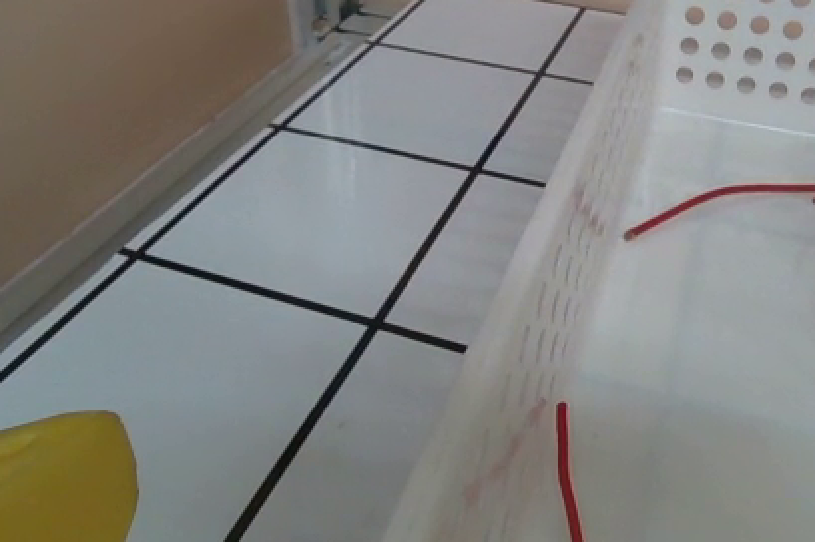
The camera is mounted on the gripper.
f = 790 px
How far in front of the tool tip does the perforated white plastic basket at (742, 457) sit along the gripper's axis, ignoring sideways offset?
0.099 m
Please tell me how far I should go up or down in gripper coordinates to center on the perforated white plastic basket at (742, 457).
0.104 m down
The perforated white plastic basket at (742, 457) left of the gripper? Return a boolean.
False
